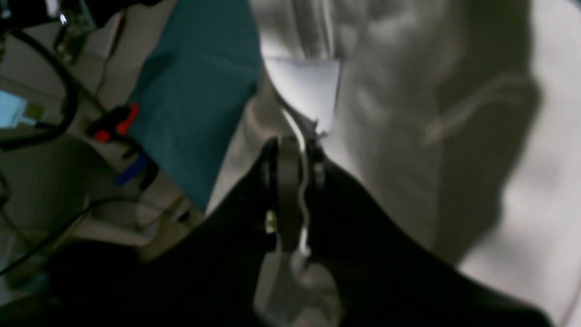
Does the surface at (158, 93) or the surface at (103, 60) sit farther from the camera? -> the surface at (103, 60)
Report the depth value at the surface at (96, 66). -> roughly 28.6 inches
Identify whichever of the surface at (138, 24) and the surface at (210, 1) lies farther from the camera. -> the surface at (138, 24)
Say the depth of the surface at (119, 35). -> roughly 26.5 inches
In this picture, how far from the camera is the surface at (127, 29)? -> roughly 25.6 inches
